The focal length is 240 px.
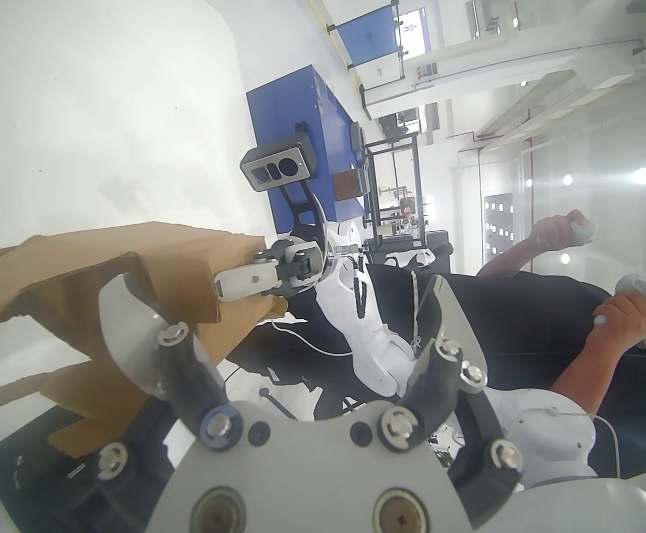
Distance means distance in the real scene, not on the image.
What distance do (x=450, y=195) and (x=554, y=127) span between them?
2703 mm

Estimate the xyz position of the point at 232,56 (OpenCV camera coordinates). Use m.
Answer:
(-0.188, -0.482, 0.530)

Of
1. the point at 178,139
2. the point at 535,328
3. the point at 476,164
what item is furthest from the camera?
the point at 476,164

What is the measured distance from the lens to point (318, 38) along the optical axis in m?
3.286

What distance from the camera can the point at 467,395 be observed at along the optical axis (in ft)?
0.245

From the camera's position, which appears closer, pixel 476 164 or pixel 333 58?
pixel 333 58

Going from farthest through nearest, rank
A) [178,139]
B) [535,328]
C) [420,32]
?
[420,32] > [535,328] > [178,139]

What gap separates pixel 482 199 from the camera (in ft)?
21.456

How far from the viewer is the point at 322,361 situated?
0.711 meters

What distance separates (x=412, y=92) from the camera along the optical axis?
5.062 m

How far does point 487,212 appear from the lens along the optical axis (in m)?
6.512

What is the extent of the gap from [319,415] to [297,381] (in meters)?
0.945

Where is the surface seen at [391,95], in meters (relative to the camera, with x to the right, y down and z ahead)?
(1.749, -3.823, 5.267)

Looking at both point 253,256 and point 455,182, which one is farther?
point 455,182

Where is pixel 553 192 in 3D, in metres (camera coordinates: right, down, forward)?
(5.669, -1.734, 5.327)

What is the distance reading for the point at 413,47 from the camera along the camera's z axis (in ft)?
15.973

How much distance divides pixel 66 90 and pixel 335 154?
2.277 feet

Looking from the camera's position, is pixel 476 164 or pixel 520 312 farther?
pixel 476 164

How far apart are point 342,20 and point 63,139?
5.009 metres

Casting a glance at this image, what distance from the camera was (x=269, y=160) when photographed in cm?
22.1

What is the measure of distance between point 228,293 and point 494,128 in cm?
861.8

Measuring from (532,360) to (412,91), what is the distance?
6.272 meters

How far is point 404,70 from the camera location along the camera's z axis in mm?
4980
